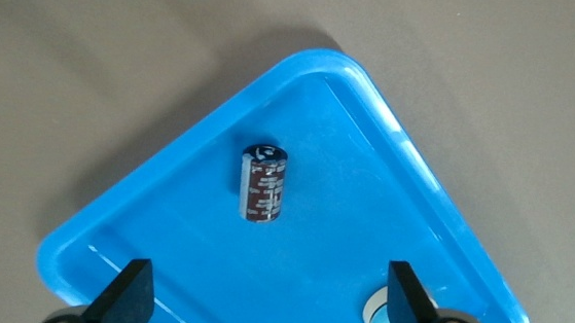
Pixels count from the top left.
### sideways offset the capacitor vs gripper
Left: 1.0cm

